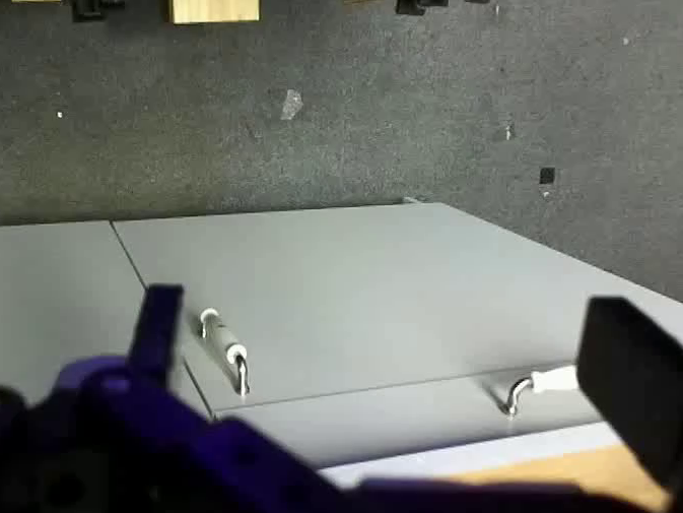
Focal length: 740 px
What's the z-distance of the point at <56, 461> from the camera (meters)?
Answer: 0.106 m
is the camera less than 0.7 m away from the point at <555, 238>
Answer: No
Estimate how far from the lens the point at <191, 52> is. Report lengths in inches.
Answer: 50.2 in
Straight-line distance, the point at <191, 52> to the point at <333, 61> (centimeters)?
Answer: 26.9 cm
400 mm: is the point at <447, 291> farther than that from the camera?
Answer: Yes
